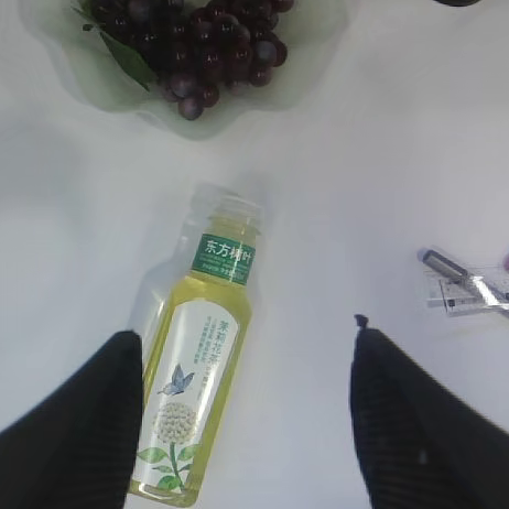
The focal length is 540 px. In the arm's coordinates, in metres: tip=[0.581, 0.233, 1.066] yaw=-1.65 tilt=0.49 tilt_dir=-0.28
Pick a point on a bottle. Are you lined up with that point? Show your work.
Bottle: pixel (195, 352)
Spot straight below the gripper: (205, 316)
Offset right in the picture ~ -0.006 m
Offset up in the picture ~ -0.023 m
Picture right, in the arm's axes = (cos(yaw), sin(yaw)) = (cos(-1.65), sin(-1.65)) = (-0.079, -0.997)
Picture up, in the arm's axes = (-sin(yaw), cos(yaw)) = (0.997, -0.079)
Move = offset right * picture right + offset up * picture up = -0.006 * (-0.079, -0.997) + (-0.023) * (0.997, -0.079) = (-0.022, 0.008) m
New position = tip + move = (0.581, 0.233) + (-0.022, 0.008) = (0.559, 0.241) m
Distance to move = sqrt((-0.022)**2 + 0.008**2) = 0.023 m
Lined up (within 0.02 m)? 0.023 >= 0.02, so no
